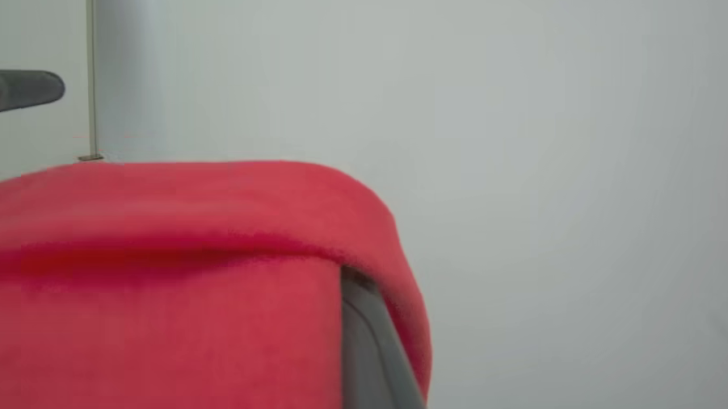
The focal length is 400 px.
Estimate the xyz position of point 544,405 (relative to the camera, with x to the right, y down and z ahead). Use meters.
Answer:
(0.248, 0.278, 0.558)

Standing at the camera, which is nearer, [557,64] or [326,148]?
[557,64]

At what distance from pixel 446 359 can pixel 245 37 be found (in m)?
0.649

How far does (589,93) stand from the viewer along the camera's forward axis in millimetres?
457

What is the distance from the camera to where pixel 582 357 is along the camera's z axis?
51.9 centimetres

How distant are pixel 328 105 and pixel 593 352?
0.511m

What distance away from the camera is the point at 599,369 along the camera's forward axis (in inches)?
20.12

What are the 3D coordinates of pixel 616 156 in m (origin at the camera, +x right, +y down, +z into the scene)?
(0.279, -0.053, 0.456)

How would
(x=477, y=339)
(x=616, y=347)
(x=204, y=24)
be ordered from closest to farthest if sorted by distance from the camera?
1. (x=616, y=347)
2. (x=477, y=339)
3. (x=204, y=24)

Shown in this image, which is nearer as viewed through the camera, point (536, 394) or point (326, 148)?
point (536, 394)

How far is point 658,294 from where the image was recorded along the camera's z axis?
0.462m

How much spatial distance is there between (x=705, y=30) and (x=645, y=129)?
0.345ft

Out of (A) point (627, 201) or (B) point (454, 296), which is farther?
(B) point (454, 296)

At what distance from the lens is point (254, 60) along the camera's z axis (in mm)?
696

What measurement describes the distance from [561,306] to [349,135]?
1.267ft

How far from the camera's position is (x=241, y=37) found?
69.7 cm

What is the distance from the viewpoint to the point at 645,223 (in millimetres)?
454

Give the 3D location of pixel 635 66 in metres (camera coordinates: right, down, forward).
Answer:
(0.286, -0.146, 0.429)

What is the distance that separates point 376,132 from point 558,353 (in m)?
0.395

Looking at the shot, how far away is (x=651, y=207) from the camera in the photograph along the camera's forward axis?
1.471 ft

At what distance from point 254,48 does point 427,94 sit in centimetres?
33.8

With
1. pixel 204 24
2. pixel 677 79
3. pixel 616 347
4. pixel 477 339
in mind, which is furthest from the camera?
pixel 204 24

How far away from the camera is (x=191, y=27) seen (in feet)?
2.365
